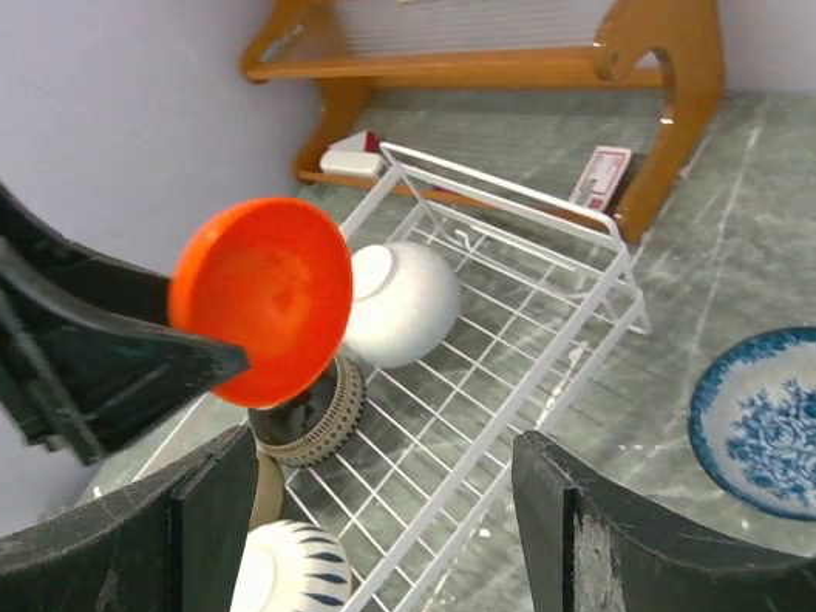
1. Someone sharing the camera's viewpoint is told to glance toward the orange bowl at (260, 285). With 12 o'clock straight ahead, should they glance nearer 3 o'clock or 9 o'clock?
9 o'clock
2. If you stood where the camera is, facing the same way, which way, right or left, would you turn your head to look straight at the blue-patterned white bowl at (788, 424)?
right
